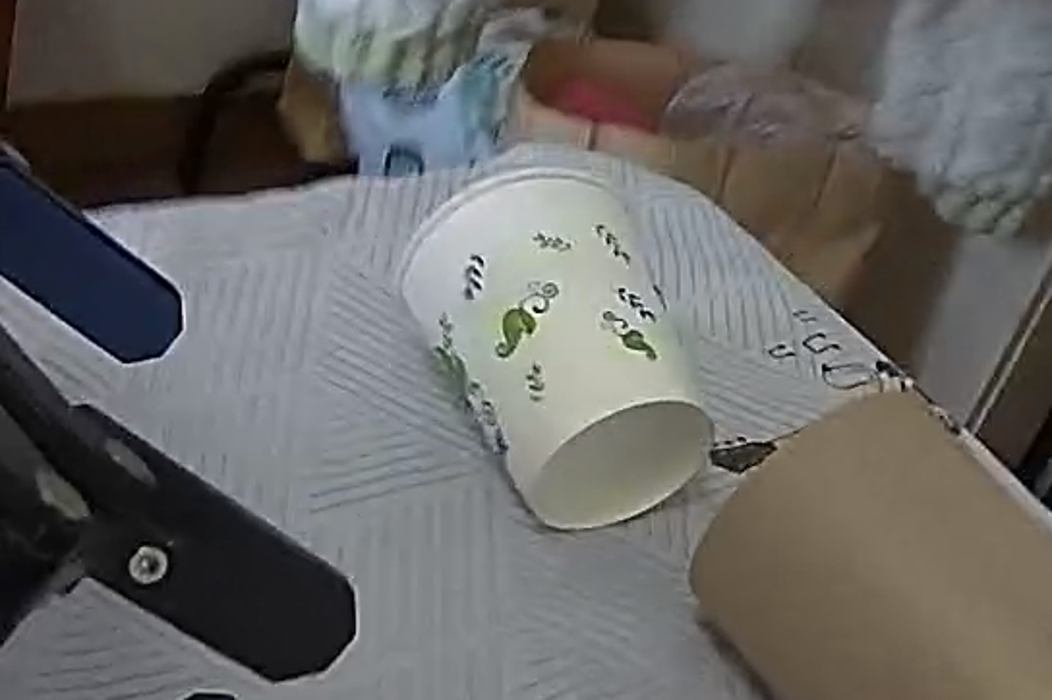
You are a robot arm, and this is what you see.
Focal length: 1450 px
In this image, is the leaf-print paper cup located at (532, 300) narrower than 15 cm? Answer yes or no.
Yes.
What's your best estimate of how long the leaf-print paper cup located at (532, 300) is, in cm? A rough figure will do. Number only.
10
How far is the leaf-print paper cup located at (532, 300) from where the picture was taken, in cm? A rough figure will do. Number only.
37
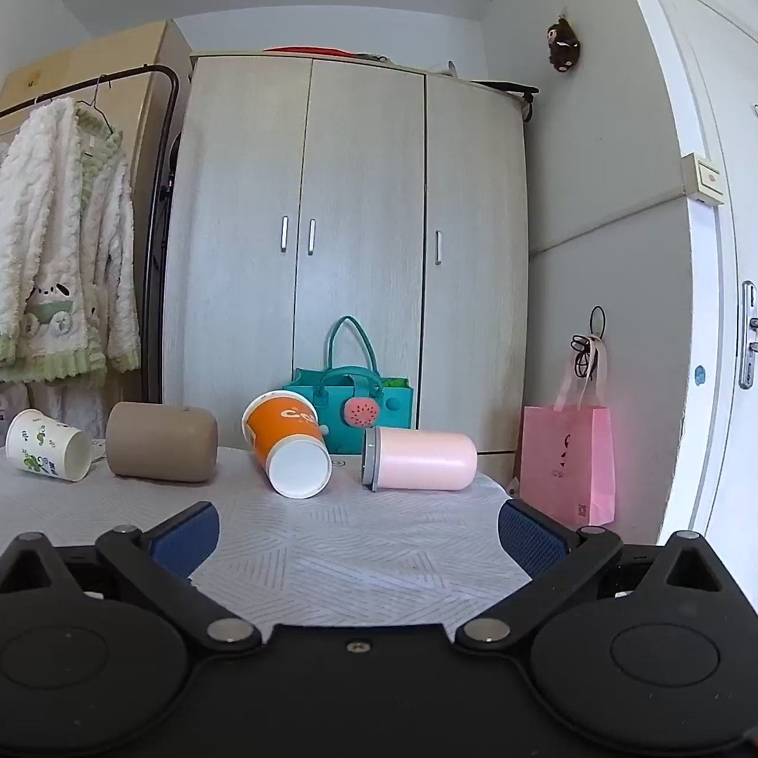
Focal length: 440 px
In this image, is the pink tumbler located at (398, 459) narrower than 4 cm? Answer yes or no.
No.
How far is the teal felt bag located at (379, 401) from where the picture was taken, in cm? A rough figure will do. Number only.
97
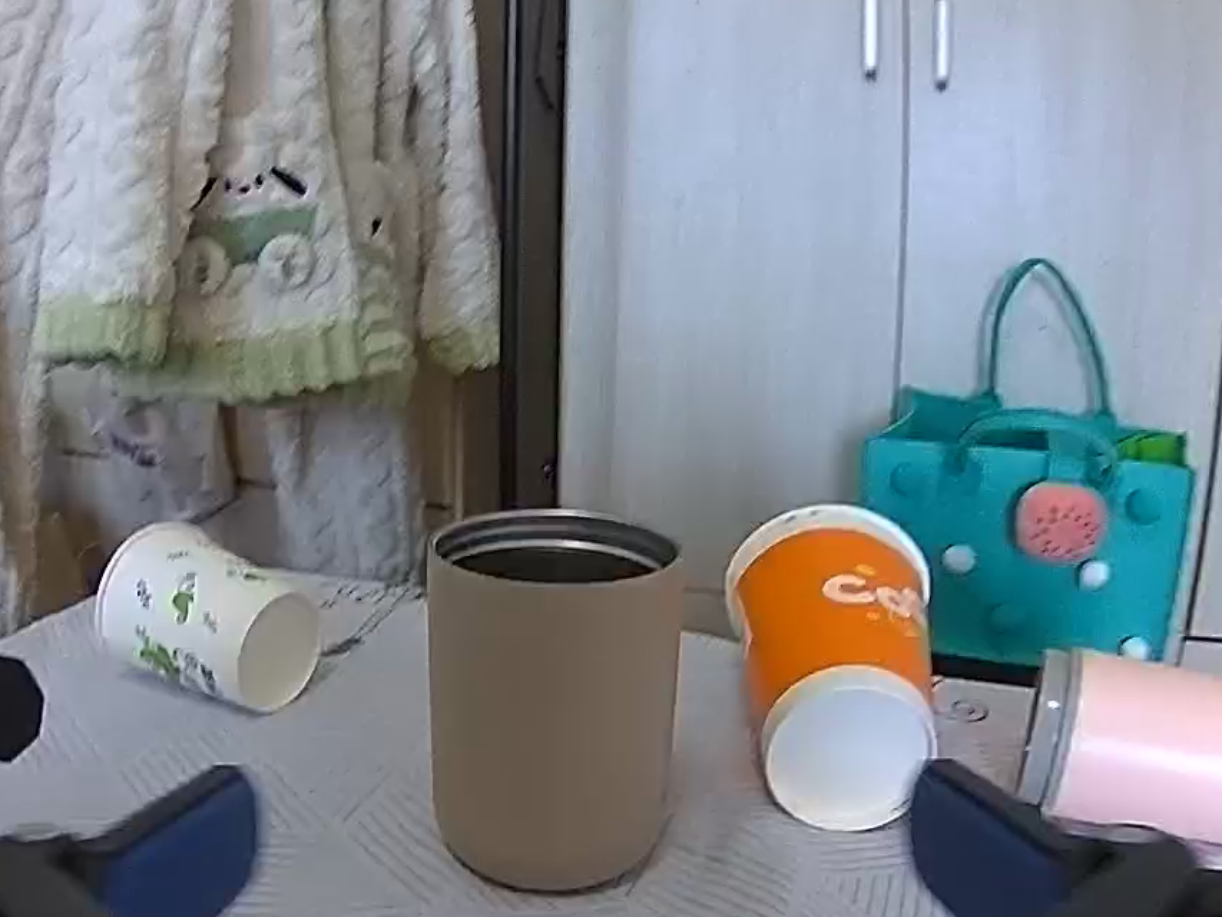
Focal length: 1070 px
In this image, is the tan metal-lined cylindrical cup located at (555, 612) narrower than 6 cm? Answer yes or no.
No.
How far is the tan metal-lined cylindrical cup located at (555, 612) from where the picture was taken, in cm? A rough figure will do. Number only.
28
